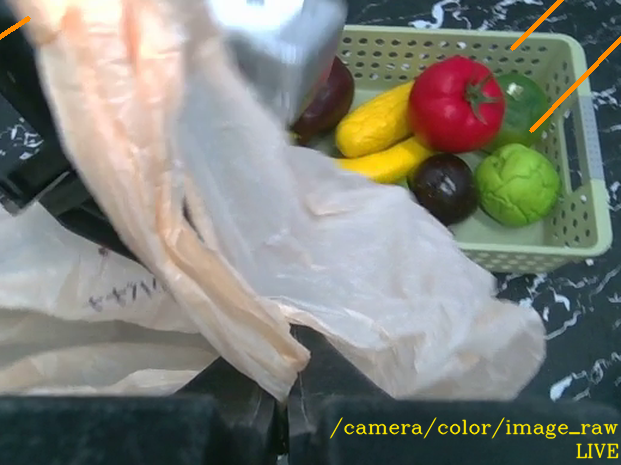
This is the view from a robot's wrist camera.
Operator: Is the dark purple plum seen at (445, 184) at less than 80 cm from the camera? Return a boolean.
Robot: true
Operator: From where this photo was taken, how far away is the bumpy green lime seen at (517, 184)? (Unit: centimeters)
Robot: 43.6 cm
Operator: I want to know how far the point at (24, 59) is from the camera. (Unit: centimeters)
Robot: 18.2 cm
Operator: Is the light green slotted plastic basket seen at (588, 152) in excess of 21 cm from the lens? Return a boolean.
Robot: true
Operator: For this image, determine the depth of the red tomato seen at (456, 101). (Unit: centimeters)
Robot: 42.5 cm
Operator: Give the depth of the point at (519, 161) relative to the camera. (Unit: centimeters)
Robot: 43.9 cm
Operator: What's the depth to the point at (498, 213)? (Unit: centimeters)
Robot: 46.0 cm
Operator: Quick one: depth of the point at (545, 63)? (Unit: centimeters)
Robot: 49.3 cm
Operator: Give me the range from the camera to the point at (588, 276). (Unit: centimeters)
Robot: 47.8 cm
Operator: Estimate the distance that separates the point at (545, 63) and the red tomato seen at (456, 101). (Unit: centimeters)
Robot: 13.3 cm
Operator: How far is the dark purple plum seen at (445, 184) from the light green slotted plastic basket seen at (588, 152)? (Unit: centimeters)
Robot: 11.5 cm
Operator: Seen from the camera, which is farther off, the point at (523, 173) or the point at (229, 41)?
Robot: the point at (523, 173)
